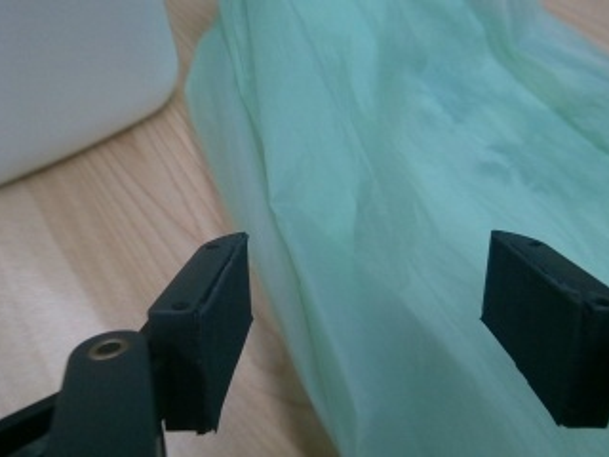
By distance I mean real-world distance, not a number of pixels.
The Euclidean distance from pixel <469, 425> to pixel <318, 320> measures 4.2 cm.
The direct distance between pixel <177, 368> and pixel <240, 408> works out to 5.8 cm.
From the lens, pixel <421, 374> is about 9.9 cm away.
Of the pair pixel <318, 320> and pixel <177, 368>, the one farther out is pixel <318, 320>.
